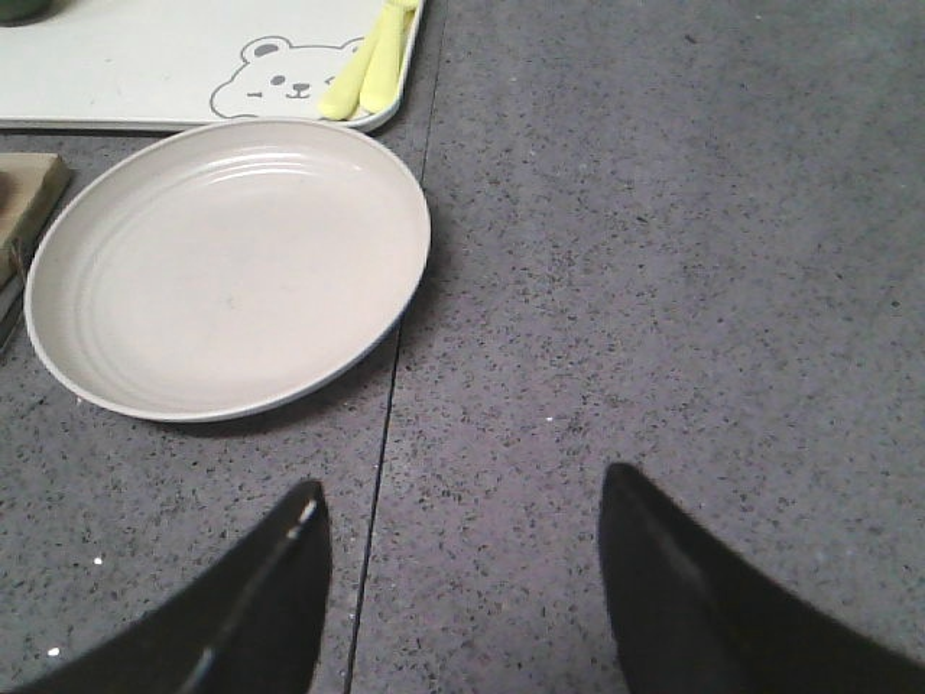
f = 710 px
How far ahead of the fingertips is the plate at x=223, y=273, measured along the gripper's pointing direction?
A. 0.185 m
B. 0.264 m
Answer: B
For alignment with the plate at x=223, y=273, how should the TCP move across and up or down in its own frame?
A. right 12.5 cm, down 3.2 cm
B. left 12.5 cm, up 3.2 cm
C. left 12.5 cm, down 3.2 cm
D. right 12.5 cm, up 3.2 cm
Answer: C
